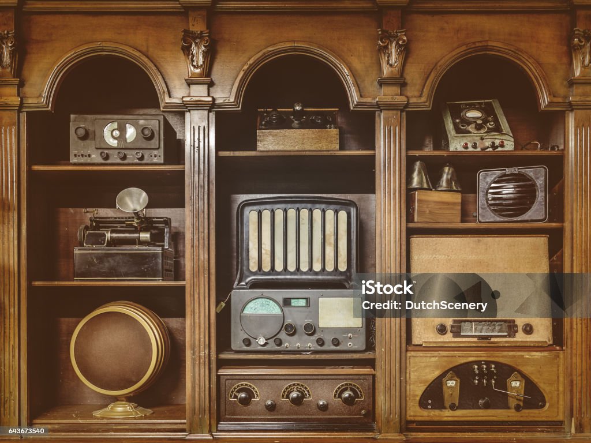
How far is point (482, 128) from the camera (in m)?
2.635
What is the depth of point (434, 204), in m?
2.555
